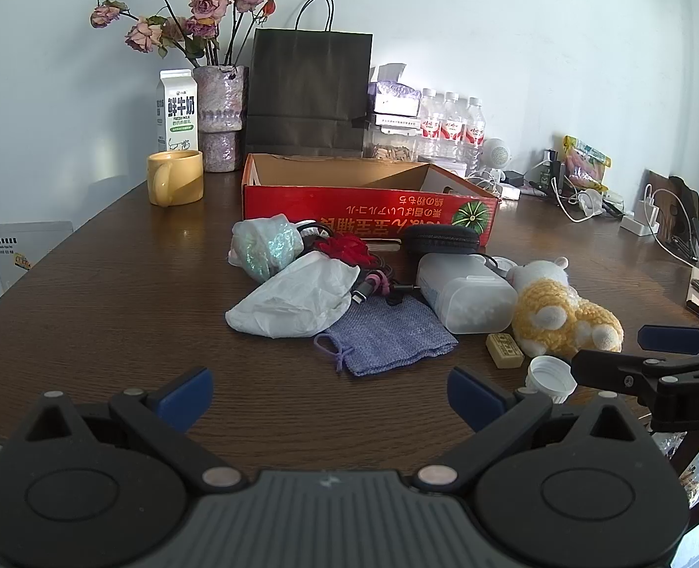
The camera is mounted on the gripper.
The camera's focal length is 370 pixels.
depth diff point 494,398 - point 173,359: -0.135 metres
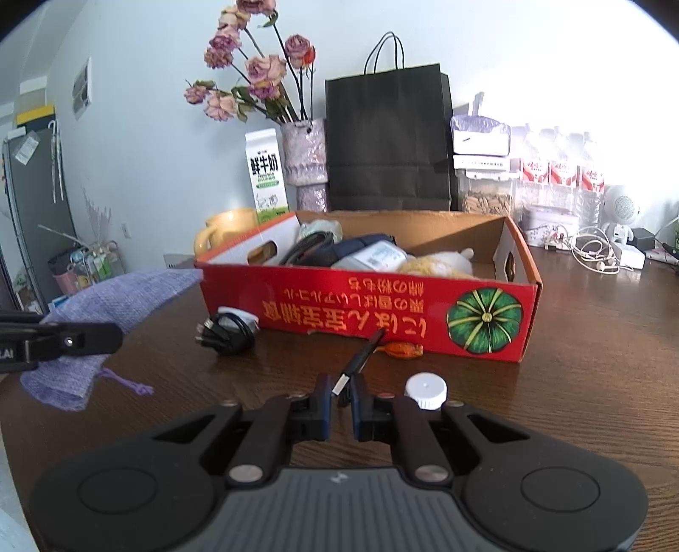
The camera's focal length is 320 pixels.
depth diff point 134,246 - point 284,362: 1.143 metres
